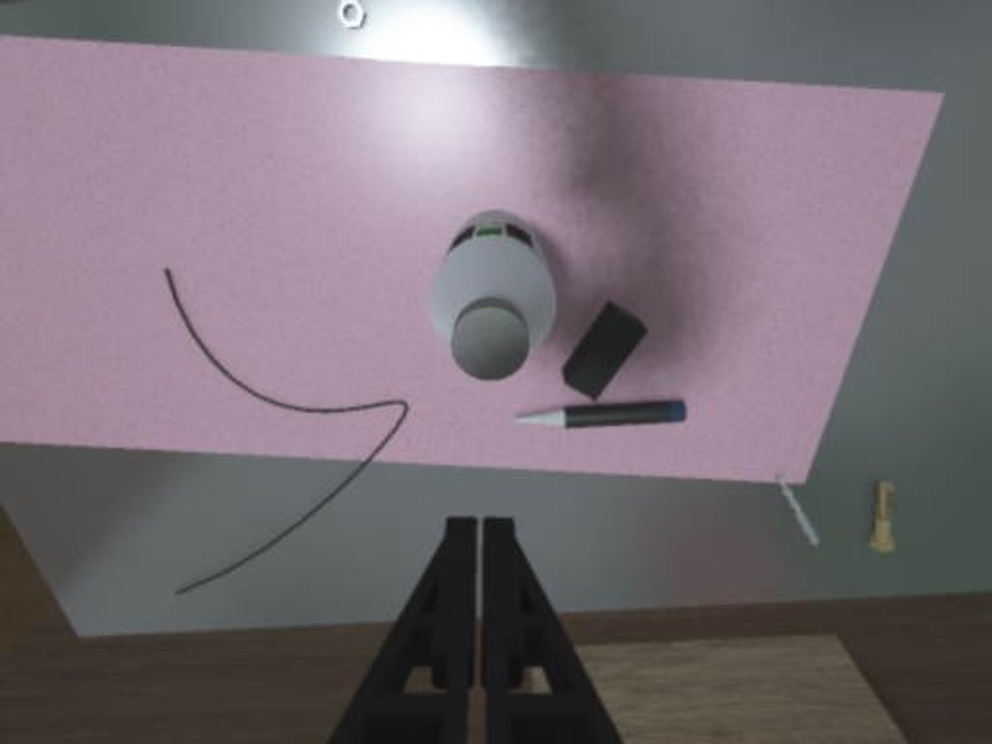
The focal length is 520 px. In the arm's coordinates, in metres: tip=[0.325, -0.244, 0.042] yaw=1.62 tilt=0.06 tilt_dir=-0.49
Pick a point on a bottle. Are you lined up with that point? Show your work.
Bottle: pixel (493, 276)
Where the gripper would land: (491, 335)
Error right in the image: about -0.001 m
Error up in the image: about 0.015 m
Image right, in the arm's axes = (cos(yaw), sin(yaw)) = (cos(1.62), sin(1.62)) = (-0.049, 0.999)
Image up, in the arm's axes = (-sin(yaw), cos(yaw)) = (-0.999, -0.049)
Move = error right * image right + error up * image up = -0.001 * (-0.049, 0.999) + 0.015 * (-0.999, -0.049) = (-0.015, -0.002) m
Target = tip + move = (0.325, -0.244) + (-0.015, -0.002) = (0.310, -0.246) m
Distance to move = sqrt((-0.015)^2 + (-0.002)^2) = 0.015 m
Lined up (within 0.02 m)? 0.015 < 0.02, so yes
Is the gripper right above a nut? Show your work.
Nut: pixel (343, 14)
Where the gripper would land: (491, 335)
Error right in the image: about -0.089 m
Error up in the image: about 0.129 m
Image right, in the arm's axes = (cos(yaw), sin(yaw)) = (cos(1.62), sin(1.62)) = (-0.049, 0.999)
Image up, in the arm's axes = (-sin(yaw), cos(yaw)) = (-0.999, -0.049)
Move = error right * image right + error up * image up = -0.089 * (-0.049, 0.999) + 0.129 * (-0.999, -0.049) = (-0.125, -0.095) m
Target = tip + move = (0.325, -0.244) + (-0.125, -0.095) = (0.200, -0.339) m
Distance to move = sqrt((-0.125)^2 + (-0.095)^2) = 0.157 m
Lined up (within 0.02 m)? 0.157 >= 0.02, so no
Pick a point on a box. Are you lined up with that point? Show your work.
Box: pixel (603, 351)
Where the gripper would land: (491, 335)
Error right in the image: about 0.072 m
Error up in the image: about -0.061 m
Image right, in the arm's axes = (cos(yaw), sin(yaw)) = (cos(1.62), sin(1.62)) = (-0.049, 0.999)
Image up, in the arm's axes = (-sin(yaw), cos(yaw)) = (-0.999, -0.049)
Move = error right * image right + error up * image up = 0.072 * (-0.049, 0.999) + (-0.061) * (-0.999, -0.049) = (0.057, 0.075) m
Target = tip + move = (0.325, -0.244) + (0.057, 0.075) = (0.382, -0.169) m
Distance to move = sqrt(0.057^2 + 0.075^2) = 0.094 m
Lined up (within 0.02 m)? 0.094 >= 0.02, so no
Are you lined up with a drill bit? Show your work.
Drill bit: pixel (799, 514)
Where the gripper would land: (491, 335)
Error right in the image: about 0.252 m
Error up in the image: about -0.207 m
Image right, in the arm's axes = (cos(yaw), sin(yaw)) = (cos(1.62), sin(1.62)) = (-0.049, 0.999)
Image up, in the arm's axes = (-sin(yaw), cos(yaw)) = (-0.999, -0.049)
Move = error right * image right + error up * image up = 0.252 * (-0.049, 0.999) + (-0.207) * (-0.999, -0.049) = (0.194, 0.262) m
Target = tip + move = (0.325, -0.244) + (0.194, 0.262) = (0.519, 0.018) m
Distance to move = sqrt(0.194^2 + 0.262^2) = 0.326 m
Lined up (within 0.02 m)? 0.326 >= 0.02, so no
